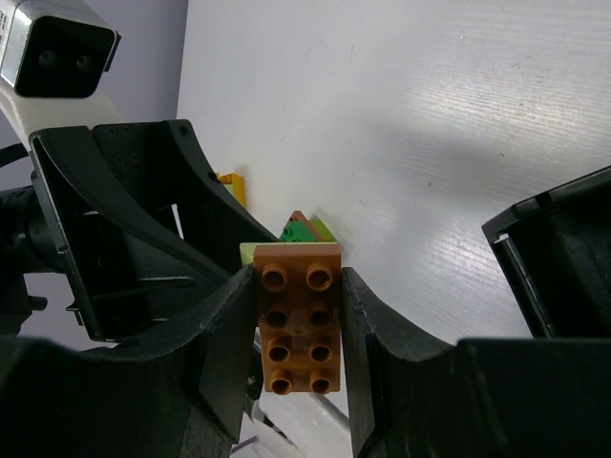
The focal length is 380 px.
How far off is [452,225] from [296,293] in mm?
221

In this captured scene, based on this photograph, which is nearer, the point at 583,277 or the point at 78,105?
the point at 78,105

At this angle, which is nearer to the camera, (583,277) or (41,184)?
(41,184)

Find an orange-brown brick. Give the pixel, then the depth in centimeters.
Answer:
[298, 329], 14.2 centimeters

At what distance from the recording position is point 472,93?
29.8cm

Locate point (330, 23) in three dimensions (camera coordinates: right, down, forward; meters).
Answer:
(0.019, -0.216, 0.394)

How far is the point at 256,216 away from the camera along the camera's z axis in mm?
515

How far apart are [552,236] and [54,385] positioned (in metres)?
0.300

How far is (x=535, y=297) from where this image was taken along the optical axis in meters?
0.240

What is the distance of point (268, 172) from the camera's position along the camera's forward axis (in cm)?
48.8

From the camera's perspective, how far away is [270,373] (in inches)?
5.86

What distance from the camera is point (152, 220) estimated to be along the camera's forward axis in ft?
0.553

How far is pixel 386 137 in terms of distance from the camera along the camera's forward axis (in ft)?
1.175

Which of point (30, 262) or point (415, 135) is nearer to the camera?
point (30, 262)

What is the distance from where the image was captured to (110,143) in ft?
0.617

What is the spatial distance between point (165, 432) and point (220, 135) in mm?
541

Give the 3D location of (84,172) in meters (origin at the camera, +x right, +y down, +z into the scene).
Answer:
(-0.097, -0.023, 0.158)

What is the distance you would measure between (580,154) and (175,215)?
0.271 meters
